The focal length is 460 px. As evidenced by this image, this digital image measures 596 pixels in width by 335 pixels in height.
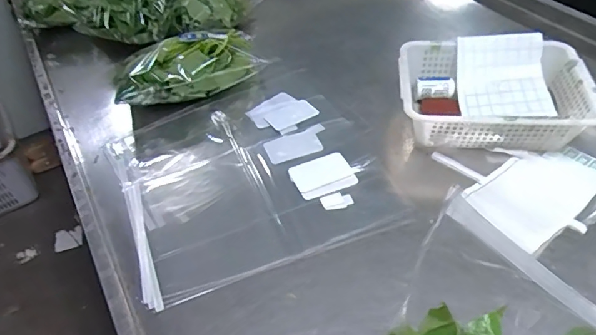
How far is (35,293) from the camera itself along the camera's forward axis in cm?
143.3

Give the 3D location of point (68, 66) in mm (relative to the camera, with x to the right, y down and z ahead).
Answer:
(-579, -254, 1135)

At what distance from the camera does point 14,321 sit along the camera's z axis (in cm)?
137.2

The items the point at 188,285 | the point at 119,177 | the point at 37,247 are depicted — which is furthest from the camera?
the point at 37,247

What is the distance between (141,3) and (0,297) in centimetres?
107.4

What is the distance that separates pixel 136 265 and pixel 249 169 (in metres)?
0.25

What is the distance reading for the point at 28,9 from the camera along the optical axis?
3.340 feet

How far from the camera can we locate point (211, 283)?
647mm

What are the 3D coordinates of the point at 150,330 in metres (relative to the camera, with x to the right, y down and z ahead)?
(-0.196, 0.216, 0.599)

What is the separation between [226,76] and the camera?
924mm

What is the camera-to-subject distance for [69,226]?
1633mm

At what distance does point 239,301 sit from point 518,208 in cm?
44.1

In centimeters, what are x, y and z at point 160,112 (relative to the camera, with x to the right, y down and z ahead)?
(-27.5, -11.0, 90.5)

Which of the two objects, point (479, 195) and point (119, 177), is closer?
point (479, 195)

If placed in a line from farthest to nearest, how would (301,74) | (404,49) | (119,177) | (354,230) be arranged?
(301,74) → (404,49) → (119,177) → (354,230)

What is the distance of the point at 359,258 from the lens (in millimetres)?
676

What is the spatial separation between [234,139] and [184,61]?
0.19 metres

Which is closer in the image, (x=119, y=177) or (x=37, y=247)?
(x=119, y=177)

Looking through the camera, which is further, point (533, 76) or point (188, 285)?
point (533, 76)

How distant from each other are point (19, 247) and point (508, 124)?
61.83 inches

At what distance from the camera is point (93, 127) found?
91.4cm

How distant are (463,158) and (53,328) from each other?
128.8 cm

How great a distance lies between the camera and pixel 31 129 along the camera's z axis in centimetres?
188.9
